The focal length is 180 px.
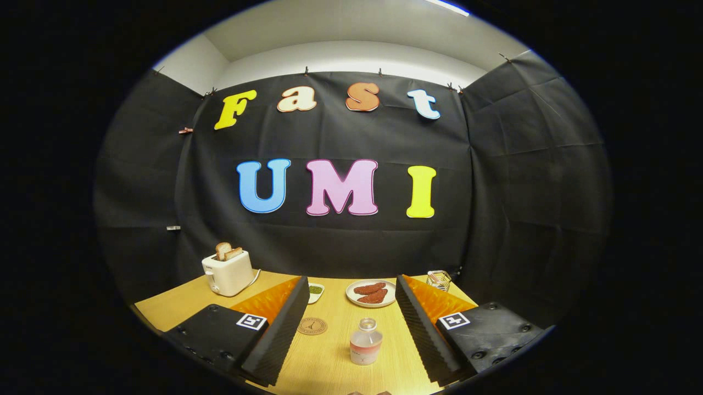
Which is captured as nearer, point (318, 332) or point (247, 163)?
point (318, 332)

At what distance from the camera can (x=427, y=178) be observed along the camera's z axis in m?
0.868

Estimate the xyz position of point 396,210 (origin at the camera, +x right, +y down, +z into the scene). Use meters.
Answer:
(0.199, 0.035, 0.861)

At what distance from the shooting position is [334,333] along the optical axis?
369 mm

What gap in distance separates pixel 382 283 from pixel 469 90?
1396mm

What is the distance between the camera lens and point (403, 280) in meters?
0.129

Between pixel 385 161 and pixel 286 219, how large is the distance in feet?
1.937

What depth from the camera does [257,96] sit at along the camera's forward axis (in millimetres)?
829

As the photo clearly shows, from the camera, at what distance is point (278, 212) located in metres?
0.839

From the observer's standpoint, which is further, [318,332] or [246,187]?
[246,187]

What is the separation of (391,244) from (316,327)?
582mm

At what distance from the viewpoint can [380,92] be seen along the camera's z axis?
859mm

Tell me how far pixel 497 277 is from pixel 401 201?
0.691 metres

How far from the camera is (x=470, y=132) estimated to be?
0.850 m

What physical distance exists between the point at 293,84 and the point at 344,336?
141.8cm

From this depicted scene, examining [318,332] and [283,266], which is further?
[283,266]

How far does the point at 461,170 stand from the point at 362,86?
805 mm

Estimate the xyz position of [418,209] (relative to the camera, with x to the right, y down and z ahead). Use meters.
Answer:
(0.315, 0.026, 0.865)

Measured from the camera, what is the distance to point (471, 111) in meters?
0.806

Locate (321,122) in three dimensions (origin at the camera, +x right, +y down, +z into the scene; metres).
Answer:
(-0.179, -0.497, 0.847)

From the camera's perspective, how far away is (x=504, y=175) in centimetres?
64.4
